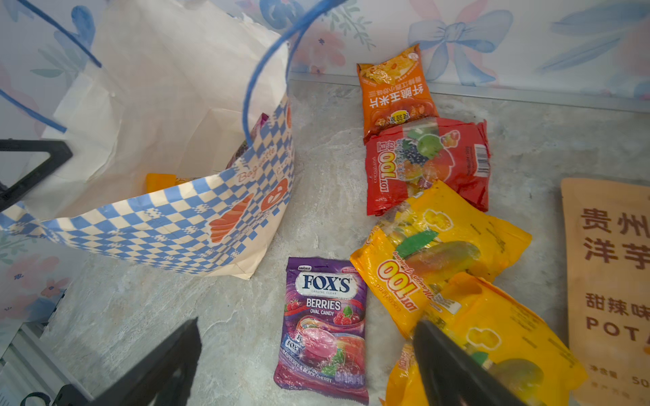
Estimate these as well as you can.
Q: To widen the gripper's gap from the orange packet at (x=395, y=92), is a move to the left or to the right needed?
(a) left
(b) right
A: a
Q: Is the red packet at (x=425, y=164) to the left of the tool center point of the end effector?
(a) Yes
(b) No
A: b
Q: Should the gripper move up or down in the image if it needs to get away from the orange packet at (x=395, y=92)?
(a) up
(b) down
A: b
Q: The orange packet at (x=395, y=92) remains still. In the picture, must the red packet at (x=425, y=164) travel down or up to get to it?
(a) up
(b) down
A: a
